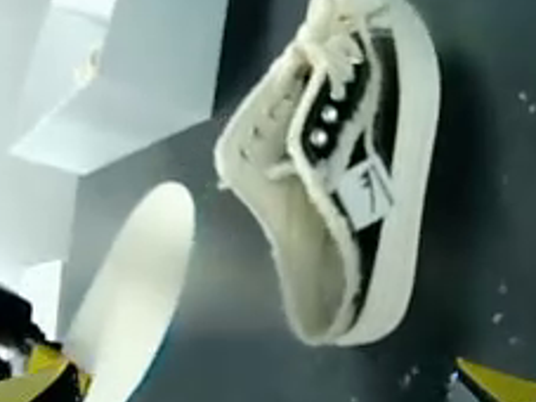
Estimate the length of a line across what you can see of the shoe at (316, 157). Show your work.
Real size ≈ 14.1 cm
Edges: (217, 143), (429, 175)
Size in the image = √((429 - 217)² + (175 - 143)²) = 214 px
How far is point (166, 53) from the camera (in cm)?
51.3
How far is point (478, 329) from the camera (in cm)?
26.5
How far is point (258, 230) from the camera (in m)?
0.437
